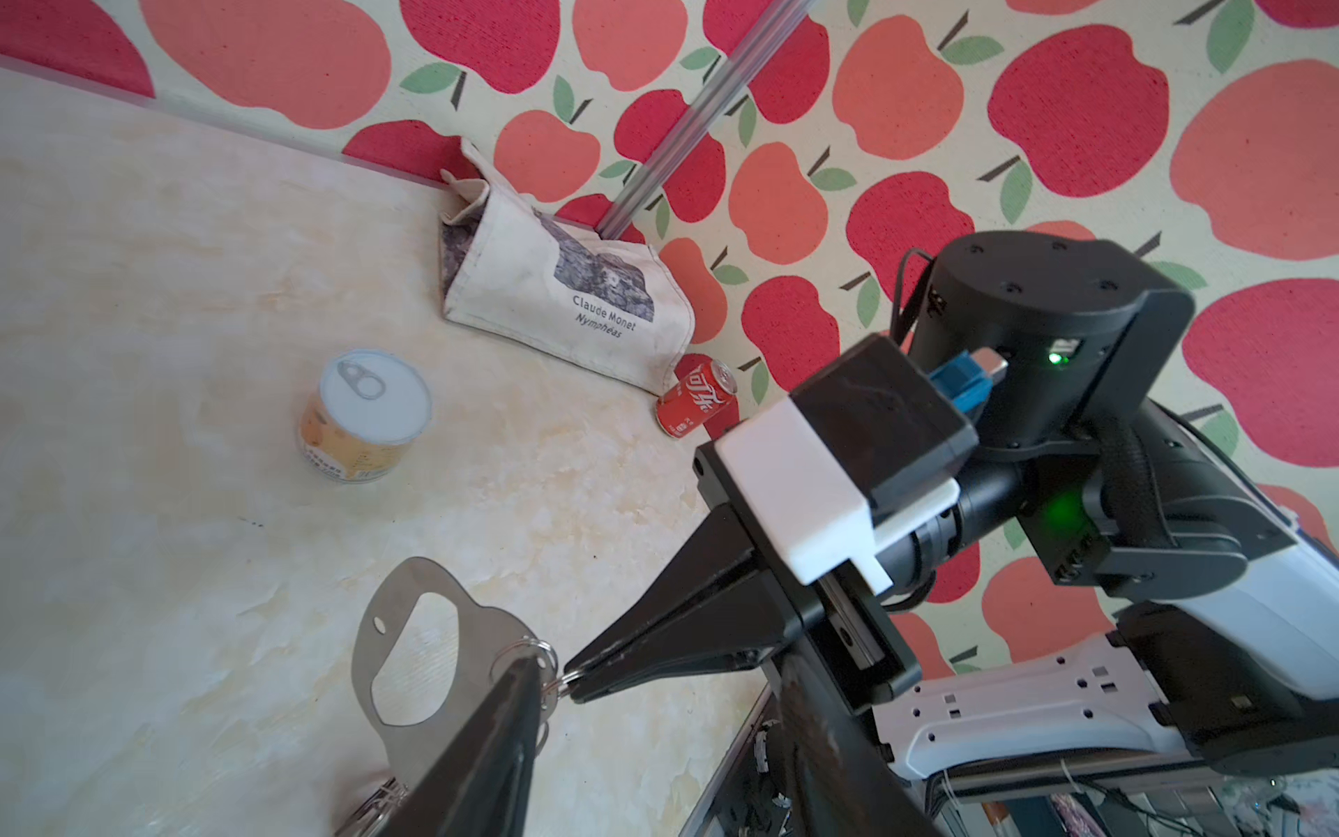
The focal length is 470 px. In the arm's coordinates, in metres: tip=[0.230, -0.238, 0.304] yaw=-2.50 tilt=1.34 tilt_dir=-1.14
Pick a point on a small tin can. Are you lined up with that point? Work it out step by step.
Small tin can: pixel (369, 405)
Where the gripper would land if lowered vertically: below the image
Offset right in the image: about -0.066 m
Offset up in the image: about 0.212 m
Image right, in the arm's axes = (cos(yaw), sin(yaw)) = (cos(-2.50), sin(-2.50)) = (-0.801, -0.598)
Image up, in the arm's axes = (-sin(yaw), cos(yaw)) = (0.598, -0.801)
Move = offset right * image right + offset up * image up = -0.066 * (-0.801, -0.598) + 0.212 * (0.598, -0.801) = (0.180, -0.130) m
Goal = tip + move = (0.230, -0.238) + (0.180, -0.130) = (0.410, -0.368) m
Distance to move = sqrt(0.180^2 + (-0.130)^2) = 0.222 m
Lined up (within 0.02 m)? 0.222 >= 0.02, so no
